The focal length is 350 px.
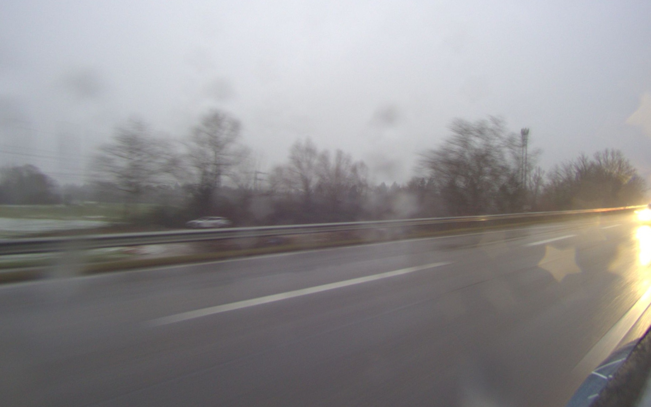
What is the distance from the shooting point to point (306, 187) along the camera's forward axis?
6791 centimetres

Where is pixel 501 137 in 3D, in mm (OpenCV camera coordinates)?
(13801, -5014, 27611)

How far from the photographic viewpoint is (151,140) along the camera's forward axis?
39.7m

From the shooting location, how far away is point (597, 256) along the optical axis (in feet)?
31.0

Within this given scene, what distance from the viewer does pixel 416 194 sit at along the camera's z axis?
108 ft

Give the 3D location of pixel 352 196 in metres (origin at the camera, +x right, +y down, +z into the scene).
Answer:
(6.04, -1.52, 78.92)

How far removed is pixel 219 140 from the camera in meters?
52.6

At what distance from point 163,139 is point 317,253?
46.0 metres

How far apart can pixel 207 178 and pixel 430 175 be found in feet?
108

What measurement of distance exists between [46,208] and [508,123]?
42105 millimetres

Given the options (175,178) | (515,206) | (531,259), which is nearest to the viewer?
(531,259)

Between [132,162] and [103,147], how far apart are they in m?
4.47

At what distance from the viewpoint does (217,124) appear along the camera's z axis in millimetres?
49360

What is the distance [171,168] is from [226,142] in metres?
8.81

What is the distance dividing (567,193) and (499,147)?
92.6 ft

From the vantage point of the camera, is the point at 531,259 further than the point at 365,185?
No

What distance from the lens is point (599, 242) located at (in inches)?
505

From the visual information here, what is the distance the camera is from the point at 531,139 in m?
31.2

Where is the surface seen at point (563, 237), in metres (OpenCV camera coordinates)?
(9.92, 1.36, 14.77)

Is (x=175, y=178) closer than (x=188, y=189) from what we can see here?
Yes

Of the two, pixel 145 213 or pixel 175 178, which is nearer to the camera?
pixel 175 178

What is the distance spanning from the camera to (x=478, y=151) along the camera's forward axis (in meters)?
27.9

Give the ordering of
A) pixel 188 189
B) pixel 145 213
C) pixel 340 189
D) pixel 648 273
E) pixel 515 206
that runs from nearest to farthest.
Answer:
pixel 648 273 → pixel 515 206 → pixel 145 213 → pixel 188 189 → pixel 340 189
